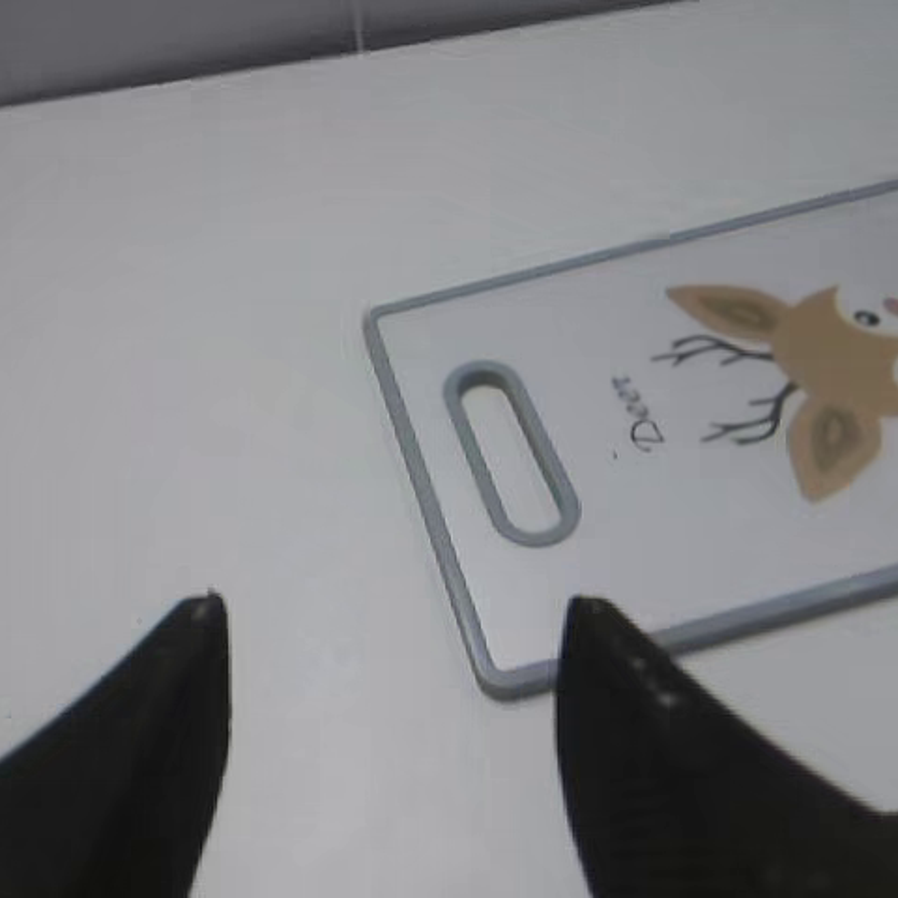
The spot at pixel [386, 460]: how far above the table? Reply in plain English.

It's 0.0 centimetres up.

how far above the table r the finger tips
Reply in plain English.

The tips are 24.2 centimetres up.

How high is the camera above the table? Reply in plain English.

It's 35.5 centimetres up.

